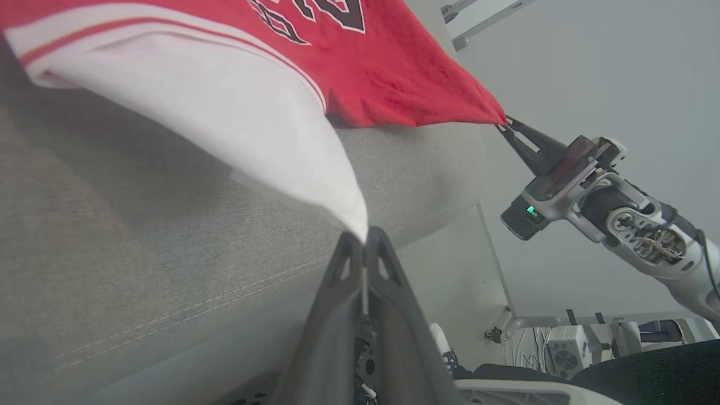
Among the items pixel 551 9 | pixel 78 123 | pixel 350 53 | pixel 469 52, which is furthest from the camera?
pixel 469 52

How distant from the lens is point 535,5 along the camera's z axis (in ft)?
3.631

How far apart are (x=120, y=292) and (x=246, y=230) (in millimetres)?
77

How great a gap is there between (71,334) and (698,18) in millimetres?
1411

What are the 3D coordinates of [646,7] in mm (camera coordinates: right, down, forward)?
(874, -600, 949)

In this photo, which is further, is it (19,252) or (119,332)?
(119,332)

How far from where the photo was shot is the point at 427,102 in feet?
1.032

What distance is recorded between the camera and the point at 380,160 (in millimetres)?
325

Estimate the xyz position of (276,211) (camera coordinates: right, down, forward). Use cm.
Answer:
(-6.0, 0.6, 23.9)

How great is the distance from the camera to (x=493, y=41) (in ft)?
3.945

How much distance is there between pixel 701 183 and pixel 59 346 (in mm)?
1338

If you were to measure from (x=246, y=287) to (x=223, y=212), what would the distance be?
5.0cm

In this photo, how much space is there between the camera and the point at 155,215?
0.570 feet

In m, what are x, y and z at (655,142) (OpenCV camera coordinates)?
(0.888, -0.183, 0.938)

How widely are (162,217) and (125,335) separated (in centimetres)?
6.0

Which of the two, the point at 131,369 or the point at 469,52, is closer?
the point at 131,369

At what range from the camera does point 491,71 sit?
122.7 centimetres

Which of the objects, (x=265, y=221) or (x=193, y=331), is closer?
(x=193, y=331)

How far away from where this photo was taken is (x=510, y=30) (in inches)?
45.86

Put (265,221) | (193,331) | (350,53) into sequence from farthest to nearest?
(350,53) > (265,221) > (193,331)

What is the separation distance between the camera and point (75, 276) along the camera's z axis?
14.3 centimetres

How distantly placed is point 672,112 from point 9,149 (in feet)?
4.362

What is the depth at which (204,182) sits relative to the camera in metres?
0.199
